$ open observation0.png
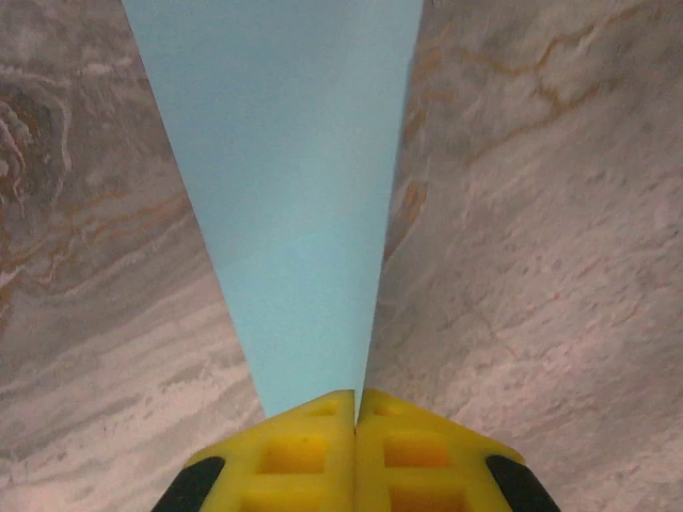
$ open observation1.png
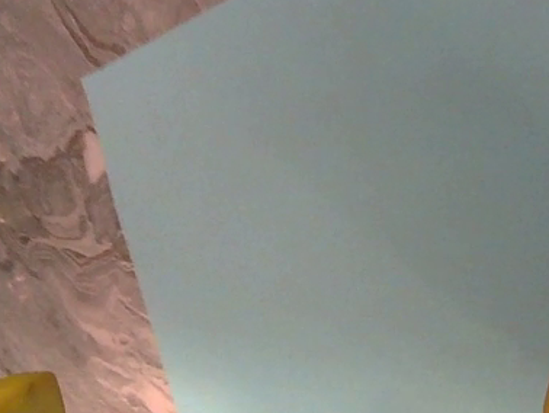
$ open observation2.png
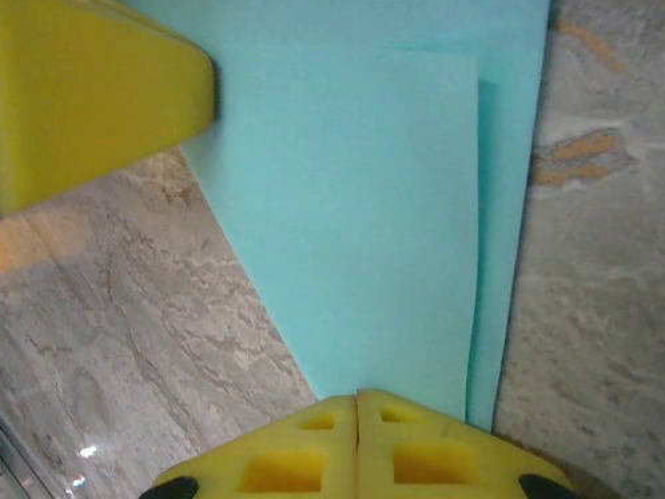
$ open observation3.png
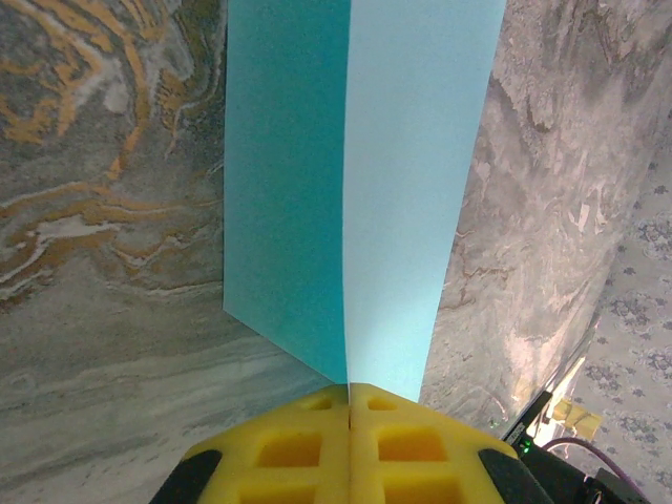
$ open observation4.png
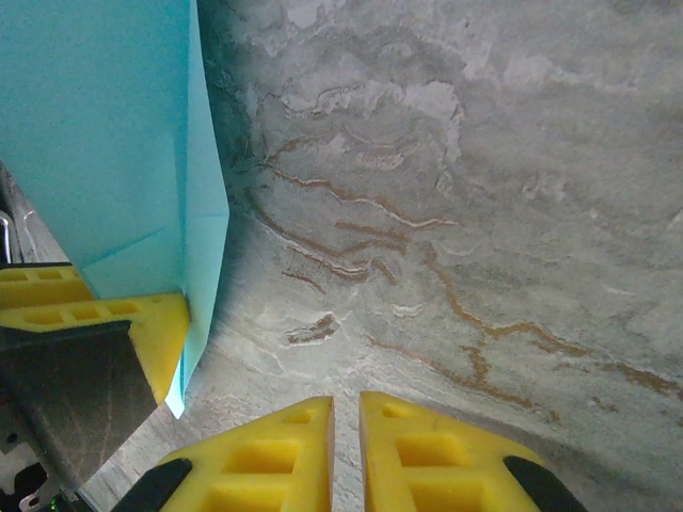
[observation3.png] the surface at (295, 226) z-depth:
7.4 centimetres
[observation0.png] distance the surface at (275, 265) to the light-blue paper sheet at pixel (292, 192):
2.1 centimetres
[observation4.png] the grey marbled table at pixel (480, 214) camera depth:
8.6 centimetres
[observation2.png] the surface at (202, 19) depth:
9.7 centimetres
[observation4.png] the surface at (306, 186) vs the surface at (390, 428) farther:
the surface at (306, 186)
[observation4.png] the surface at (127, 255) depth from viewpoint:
14.8 centimetres
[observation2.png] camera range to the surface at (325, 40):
7.9 centimetres
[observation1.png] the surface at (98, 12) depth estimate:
17.4 centimetres
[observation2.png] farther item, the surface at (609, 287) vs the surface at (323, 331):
the surface at (323, 331)
